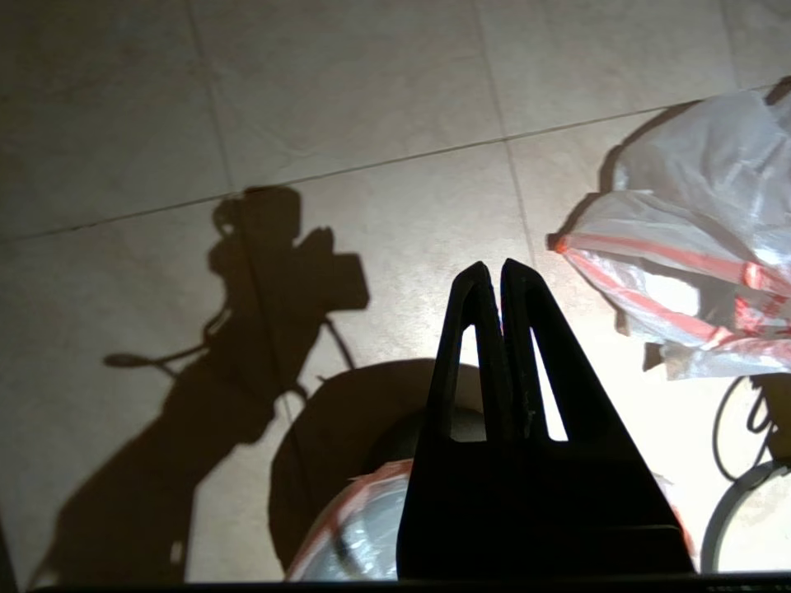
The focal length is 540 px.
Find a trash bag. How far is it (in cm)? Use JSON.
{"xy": [742, 245], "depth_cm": 41.7}
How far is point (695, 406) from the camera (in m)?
0.619
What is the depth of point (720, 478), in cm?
62.4
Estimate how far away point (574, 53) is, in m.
0.587
